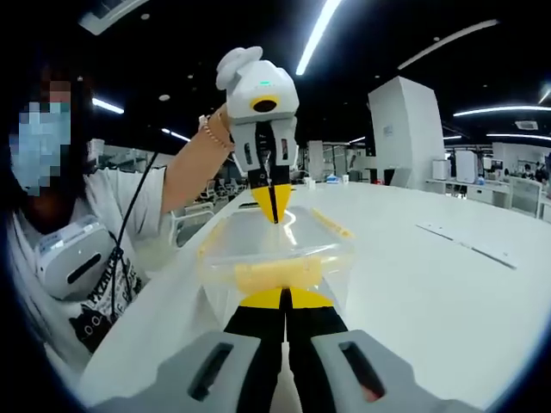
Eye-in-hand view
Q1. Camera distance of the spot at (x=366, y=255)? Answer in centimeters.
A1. Its depth is about 26.6 centimeters.

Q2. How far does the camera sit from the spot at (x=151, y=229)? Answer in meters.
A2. Roughly 0.283 meters from the viewpoint.

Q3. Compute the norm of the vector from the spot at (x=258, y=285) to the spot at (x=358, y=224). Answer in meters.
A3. Estimated: 0.360 meters.

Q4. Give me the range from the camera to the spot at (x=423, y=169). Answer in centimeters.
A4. The camera is 223.2 centimeters from the spot at (x=423, y=169).

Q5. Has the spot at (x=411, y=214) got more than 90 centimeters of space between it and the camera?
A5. No.

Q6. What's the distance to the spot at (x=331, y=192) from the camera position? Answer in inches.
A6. 41.8 inches.

